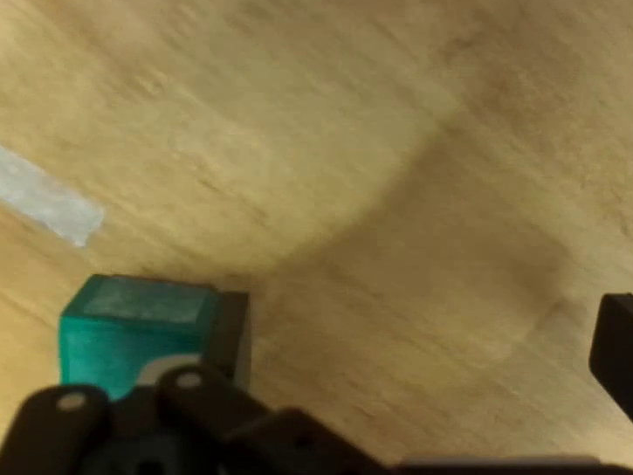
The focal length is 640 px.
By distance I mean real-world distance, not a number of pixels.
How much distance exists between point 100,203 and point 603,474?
12.4cm

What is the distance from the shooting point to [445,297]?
0.548 feet

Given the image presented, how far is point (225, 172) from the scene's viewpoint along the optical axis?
6.15 inches

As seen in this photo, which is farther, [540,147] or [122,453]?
[540,147]

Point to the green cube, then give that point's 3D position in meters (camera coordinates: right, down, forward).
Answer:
[120,340], at (-0.044, 0.023, 0.142)

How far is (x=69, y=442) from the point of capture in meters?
0.094

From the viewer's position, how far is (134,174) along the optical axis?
0.512 feet

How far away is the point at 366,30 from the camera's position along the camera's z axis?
0.479 ft

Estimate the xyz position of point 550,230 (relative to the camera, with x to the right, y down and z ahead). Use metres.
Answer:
(0.059, -0.002, 0.161)

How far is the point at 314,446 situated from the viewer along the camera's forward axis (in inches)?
3.45

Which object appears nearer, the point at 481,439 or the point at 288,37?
the point at 288,37

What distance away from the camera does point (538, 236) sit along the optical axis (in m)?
0.162

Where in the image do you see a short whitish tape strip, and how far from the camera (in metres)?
[21, 182], 0.157 metres

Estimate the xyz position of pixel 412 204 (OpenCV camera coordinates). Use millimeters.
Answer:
(24, -8, 159)

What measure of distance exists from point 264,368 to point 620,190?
102 millimetres

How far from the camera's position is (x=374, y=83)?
150 mm

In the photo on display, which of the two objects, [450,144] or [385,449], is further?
[385,449]

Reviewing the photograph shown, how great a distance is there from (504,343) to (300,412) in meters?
0.092

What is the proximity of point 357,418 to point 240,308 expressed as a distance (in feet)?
0.189
